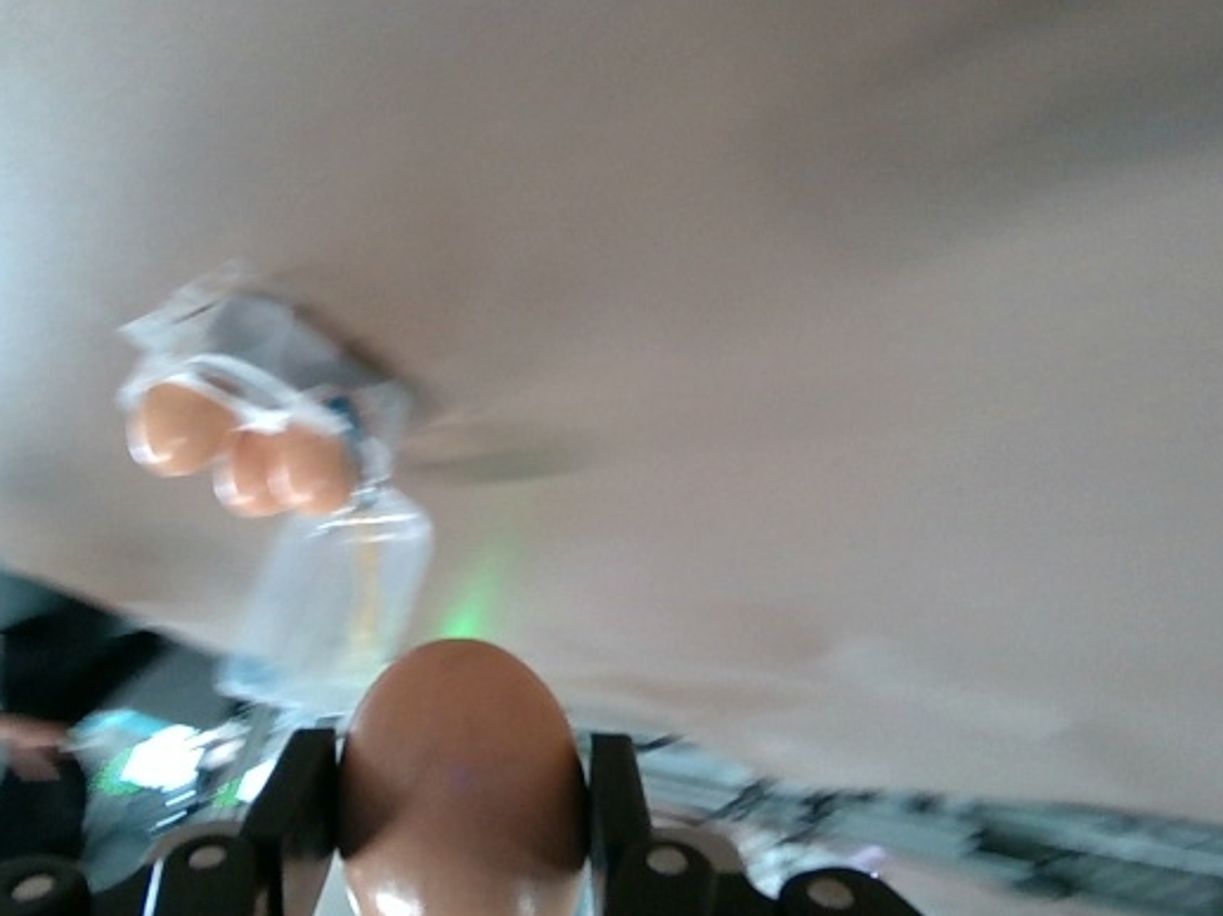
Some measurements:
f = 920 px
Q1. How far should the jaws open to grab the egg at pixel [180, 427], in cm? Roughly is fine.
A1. about 4 centimetres

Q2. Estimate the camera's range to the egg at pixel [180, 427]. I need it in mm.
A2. about 378 millimetres

